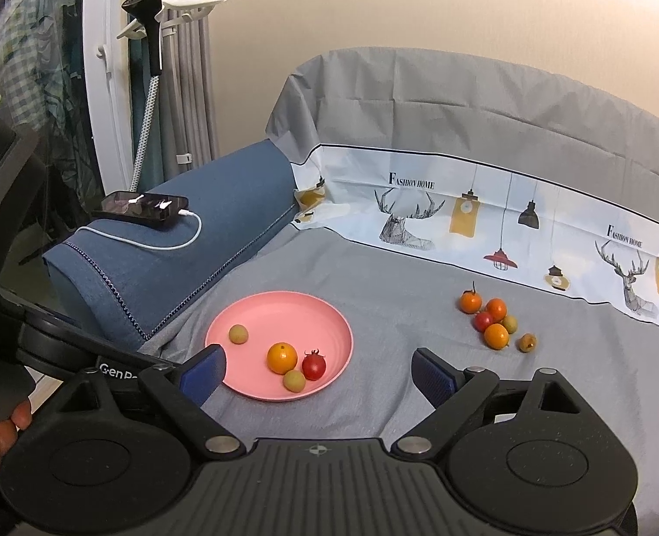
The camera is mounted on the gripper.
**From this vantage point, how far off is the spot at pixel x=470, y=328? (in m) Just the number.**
0.485

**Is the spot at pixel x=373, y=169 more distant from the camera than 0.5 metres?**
yes

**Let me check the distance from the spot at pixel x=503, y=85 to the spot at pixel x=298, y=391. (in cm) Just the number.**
77.2

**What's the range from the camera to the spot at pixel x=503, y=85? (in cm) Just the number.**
60.4

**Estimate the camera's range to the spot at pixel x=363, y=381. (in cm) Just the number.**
40.1

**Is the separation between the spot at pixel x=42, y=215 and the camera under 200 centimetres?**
yes

